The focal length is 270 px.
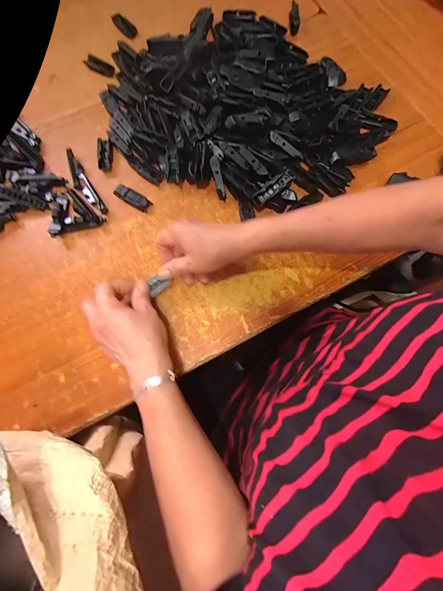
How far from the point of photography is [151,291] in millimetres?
383

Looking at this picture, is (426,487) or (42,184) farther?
(42,184)

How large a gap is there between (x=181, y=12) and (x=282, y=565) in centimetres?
84.9

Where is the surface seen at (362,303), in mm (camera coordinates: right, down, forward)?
(384, 21, 740)

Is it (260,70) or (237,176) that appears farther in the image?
(260,70)

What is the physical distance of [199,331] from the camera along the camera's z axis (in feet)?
1.264

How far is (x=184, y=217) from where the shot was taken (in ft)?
1.426

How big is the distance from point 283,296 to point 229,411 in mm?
204

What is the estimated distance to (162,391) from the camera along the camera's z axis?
11.19 inches

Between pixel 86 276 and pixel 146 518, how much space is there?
32.4cm

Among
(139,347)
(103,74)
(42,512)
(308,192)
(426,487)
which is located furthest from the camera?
(103,74)

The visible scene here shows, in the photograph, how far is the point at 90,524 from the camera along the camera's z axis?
0.636 feet

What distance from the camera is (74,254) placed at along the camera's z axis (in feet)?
1.379

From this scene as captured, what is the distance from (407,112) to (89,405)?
2.246 ft

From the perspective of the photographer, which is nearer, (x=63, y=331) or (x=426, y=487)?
(x=426, y=487)

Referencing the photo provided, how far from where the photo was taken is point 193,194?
44.5 centimetres

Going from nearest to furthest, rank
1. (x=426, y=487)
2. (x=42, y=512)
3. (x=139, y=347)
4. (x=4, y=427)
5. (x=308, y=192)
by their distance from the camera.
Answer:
(x=426, y=487) < (x=42, y=512) < (x=139, y=347) < (x=4, y=427) < (x=308, y=192)

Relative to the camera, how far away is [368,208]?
28.3cm

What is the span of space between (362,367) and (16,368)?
1.401 ft

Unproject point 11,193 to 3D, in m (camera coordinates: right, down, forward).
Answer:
(-0.326, -0.158, 0.421)

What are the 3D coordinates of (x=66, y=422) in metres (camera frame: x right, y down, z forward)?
(-0.201, 0.165, 0.353)

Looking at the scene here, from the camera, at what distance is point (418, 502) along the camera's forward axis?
145mm

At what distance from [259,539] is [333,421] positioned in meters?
0.094
